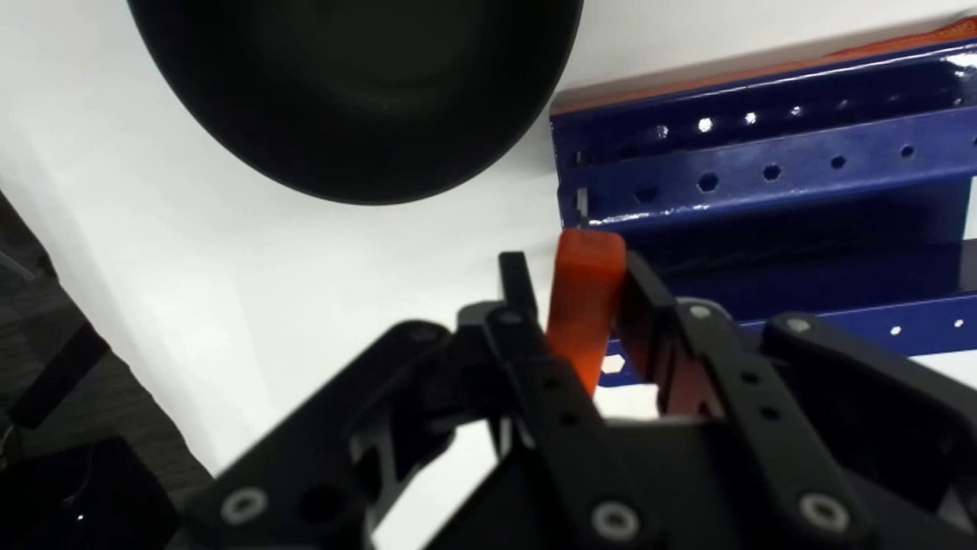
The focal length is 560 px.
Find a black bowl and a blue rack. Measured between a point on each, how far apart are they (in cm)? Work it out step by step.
Black bowl: pixel (368, 96), depth ≈ 29.7 cm
Blue rack: pixel (778, 182), depth ≈ 23.7 cm
Offset in the image plane ≈ 19.5 cm
Depth offset = 29.7 − 23.7 = 6.0 cm
Distance = √(offset in the image plane² + depth offset²) = √(19.5² + 6.0²) = 20.4 cm
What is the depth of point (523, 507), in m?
0.078
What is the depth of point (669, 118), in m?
0.269
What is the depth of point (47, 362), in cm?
154.1
